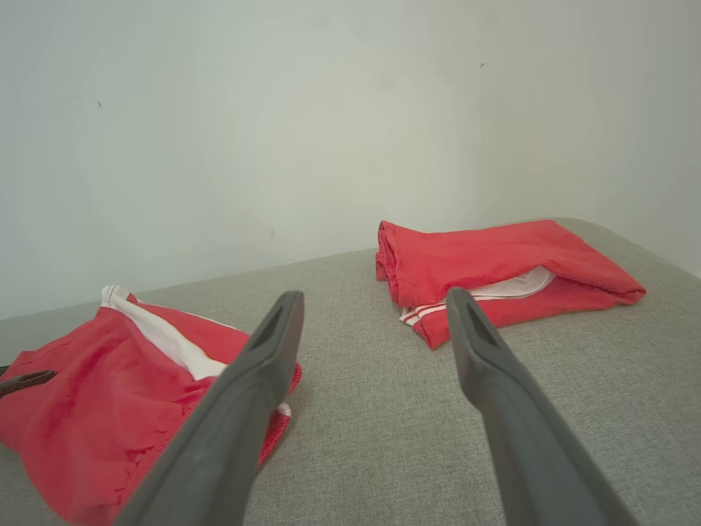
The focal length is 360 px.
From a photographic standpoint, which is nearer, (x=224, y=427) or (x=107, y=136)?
(x=224, y=427)

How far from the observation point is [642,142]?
1.892ft

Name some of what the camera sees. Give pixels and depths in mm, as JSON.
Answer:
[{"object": "pale wall", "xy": [387, 109], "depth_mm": 572}]

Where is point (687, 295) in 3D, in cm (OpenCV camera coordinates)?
(29.7, 2.7, 27.7)

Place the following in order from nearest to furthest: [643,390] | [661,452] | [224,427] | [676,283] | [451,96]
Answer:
[224,427] → [661,452] → [643,390] → [676,283] → [451,96]

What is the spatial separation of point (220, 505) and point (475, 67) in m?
0.63

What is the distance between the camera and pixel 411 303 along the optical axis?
29.5cm

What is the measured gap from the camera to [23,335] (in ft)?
1.39

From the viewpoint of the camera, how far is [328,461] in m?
0.21

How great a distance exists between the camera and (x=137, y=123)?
1.913 ft

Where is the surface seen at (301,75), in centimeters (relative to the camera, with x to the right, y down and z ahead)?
(-7.0, -27.5, 55.6)

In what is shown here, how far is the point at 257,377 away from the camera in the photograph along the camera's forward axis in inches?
3.18

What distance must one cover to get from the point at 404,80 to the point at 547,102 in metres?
0.23

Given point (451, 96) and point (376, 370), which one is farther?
point (451, 96)

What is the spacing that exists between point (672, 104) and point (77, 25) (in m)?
0.92

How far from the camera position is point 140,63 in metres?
0.55

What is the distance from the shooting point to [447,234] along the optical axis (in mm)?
423

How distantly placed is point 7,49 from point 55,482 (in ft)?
2.09
